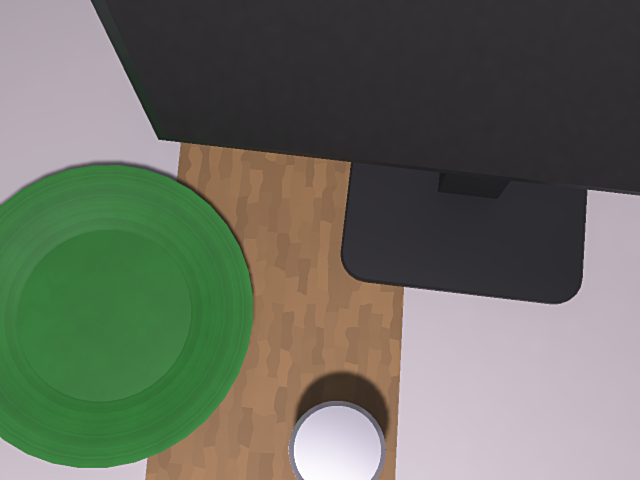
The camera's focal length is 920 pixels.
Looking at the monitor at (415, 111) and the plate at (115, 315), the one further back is the plate.
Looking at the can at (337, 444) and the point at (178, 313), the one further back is the point at (178, 313).
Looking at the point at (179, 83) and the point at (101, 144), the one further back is the point at (101, 144).
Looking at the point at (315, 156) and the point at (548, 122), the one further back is the point at (315, 156).
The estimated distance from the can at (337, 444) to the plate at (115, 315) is 0.250 m.
